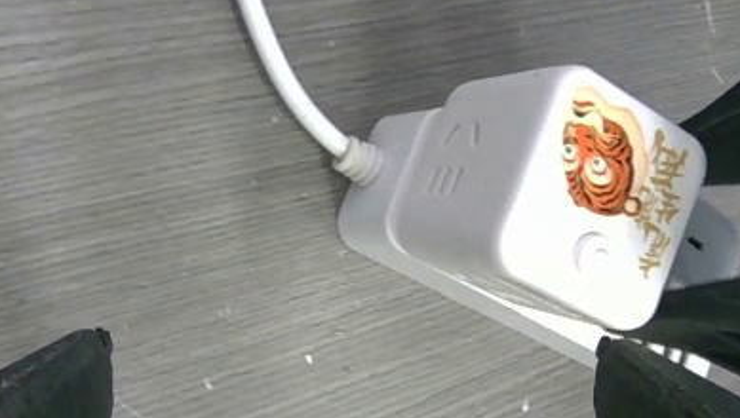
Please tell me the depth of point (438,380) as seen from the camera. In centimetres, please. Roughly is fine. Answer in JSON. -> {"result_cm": 29}
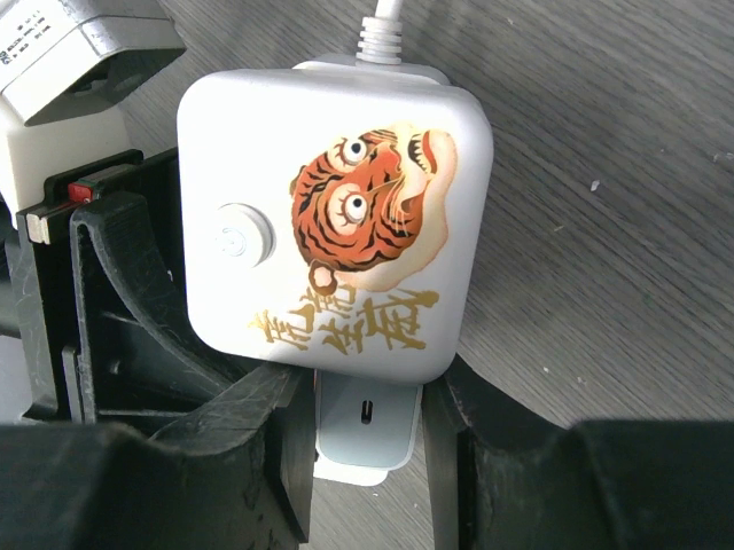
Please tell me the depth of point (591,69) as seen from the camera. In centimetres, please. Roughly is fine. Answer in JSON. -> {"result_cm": 14}
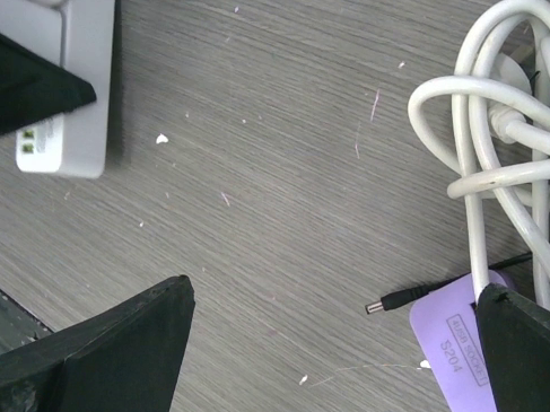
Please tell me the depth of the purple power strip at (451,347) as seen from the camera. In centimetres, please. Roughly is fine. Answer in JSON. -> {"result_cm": 21}
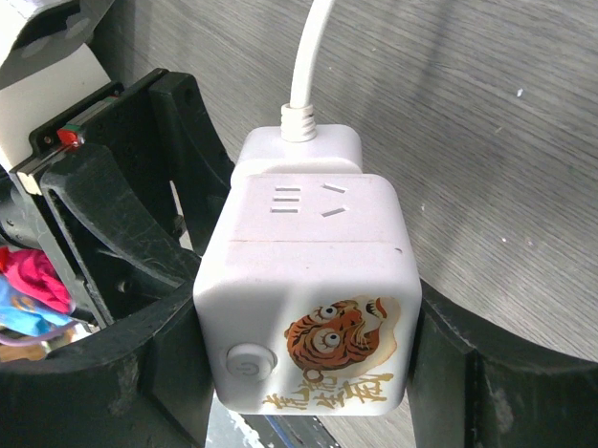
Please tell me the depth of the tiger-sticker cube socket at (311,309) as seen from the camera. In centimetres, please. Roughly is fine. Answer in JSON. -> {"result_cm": 10}
